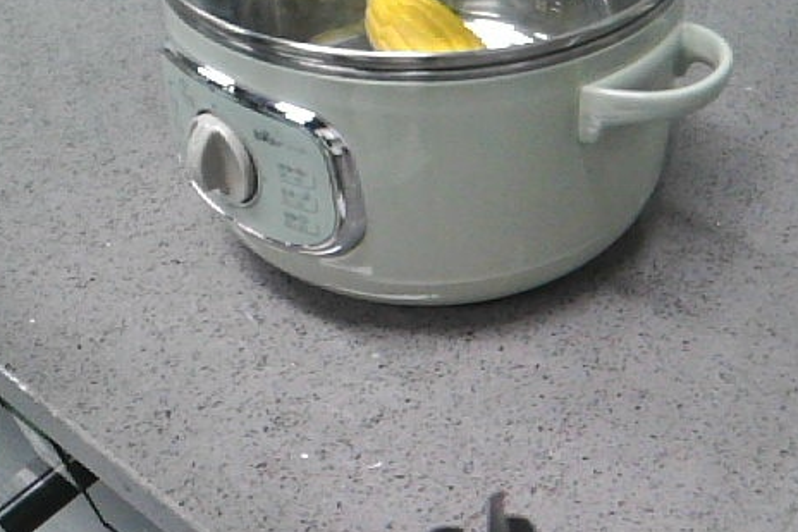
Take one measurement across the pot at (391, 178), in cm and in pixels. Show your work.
Real span ≈ 22.4 cm
Edges: (176, 133), (668, 133)
Span in the image = 668 - 176 = 492 px
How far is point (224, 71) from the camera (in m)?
0.34
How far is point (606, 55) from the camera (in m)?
0.33
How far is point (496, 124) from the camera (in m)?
0.33
